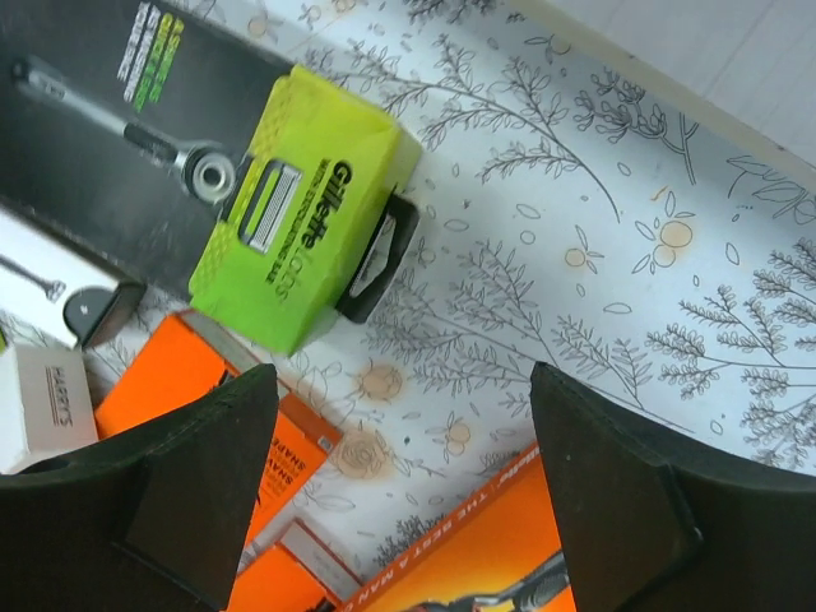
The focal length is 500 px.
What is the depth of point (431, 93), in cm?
21.9
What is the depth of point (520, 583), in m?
0.21
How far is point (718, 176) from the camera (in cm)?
20.5
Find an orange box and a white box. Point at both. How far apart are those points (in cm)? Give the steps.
Orange box: at (191, 356), depth ≈ 23.0 cm
White box: at (64, 290), depth ≈ 19.5 cm
Gap in the image plane ≈ 4.6 cm
Depth gap = 23.0 - 19.5 = 3.5 cm
Total distance = √(gap in the image plane² + depth gap²) = √(4.6² + 3.5²) = 5.8 cm
